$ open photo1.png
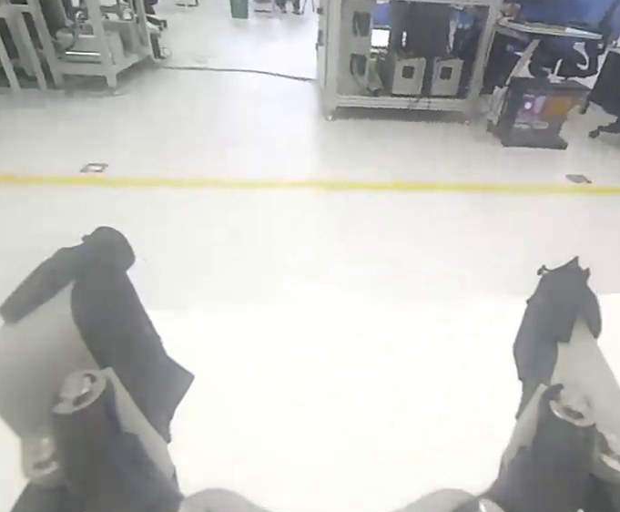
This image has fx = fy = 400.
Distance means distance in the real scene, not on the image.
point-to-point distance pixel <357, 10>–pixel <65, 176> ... 2.2 metres
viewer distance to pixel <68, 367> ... 0.1 metres
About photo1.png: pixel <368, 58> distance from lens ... 3.0 metres
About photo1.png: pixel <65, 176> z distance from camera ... 2.4 metres
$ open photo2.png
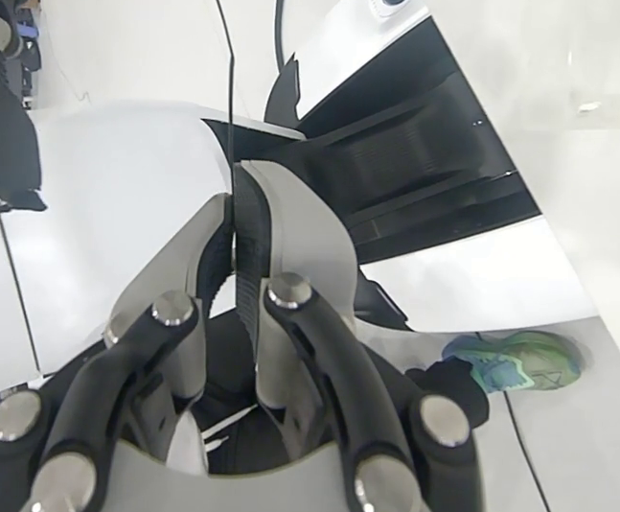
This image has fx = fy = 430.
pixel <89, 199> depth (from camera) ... 0.3 metres
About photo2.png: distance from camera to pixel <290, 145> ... 0.7 metres
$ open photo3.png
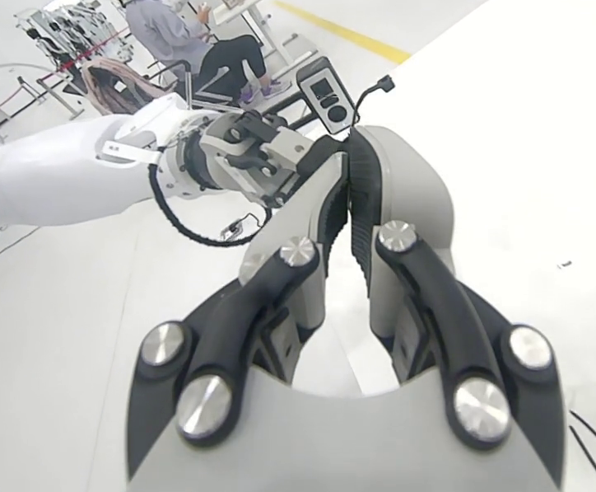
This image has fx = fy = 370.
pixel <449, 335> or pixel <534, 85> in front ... pixel <449, 335>
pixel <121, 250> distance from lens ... 2.5 metres
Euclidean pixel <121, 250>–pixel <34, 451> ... 1.0 metres
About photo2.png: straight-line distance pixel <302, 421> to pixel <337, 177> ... 0.7 metres
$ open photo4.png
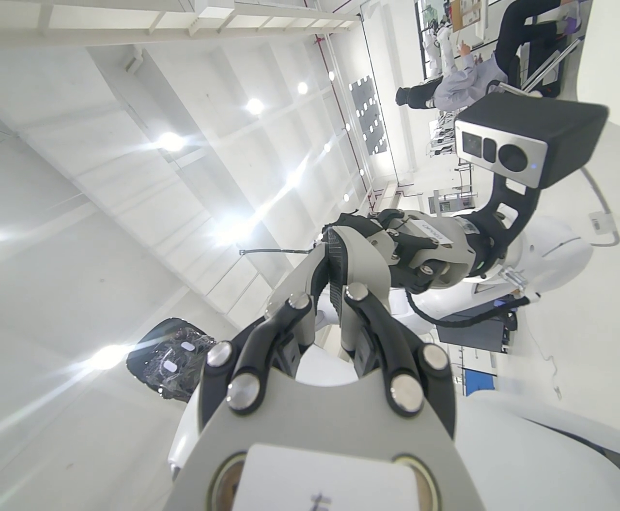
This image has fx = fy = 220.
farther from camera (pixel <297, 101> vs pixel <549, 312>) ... pixel <297, 101>
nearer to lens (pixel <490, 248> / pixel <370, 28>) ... pixel <490, 248>
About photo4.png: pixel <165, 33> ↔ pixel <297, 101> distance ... 3.1 metres
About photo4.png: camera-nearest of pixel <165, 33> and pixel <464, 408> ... pixel <464, 408>
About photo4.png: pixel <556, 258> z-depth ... 0.2 metres
